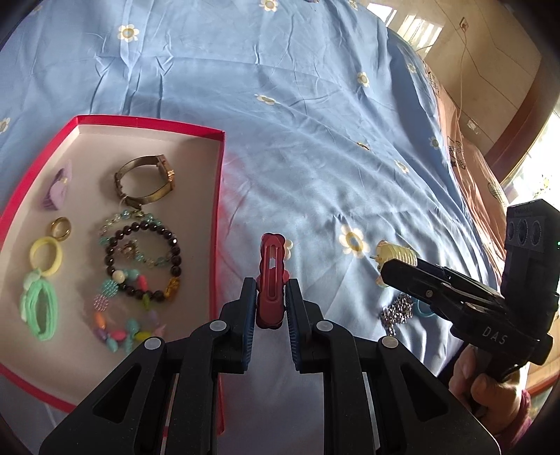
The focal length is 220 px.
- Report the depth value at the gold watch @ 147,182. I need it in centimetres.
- It's roughly 18.4 centimetres from the lens.
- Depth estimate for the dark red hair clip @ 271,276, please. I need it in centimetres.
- Roughly 12.2 centimetres.
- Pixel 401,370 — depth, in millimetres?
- I'd estimate 52 millimetres.
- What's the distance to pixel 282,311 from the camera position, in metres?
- Approximately 0.108 metres.
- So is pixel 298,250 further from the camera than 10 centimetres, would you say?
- yep
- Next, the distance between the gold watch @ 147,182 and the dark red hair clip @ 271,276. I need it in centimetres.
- Straight line: 15.4 centimetres.
